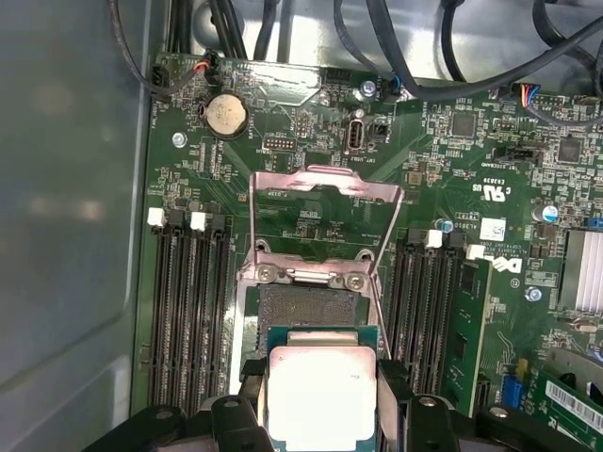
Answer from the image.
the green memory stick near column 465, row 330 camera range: 18 cm.
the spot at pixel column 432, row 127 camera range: 20 cm.
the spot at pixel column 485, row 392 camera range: 20 cm.
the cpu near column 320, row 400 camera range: 14 cm.
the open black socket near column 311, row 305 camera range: 20 cm.
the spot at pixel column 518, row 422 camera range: 10 cm.
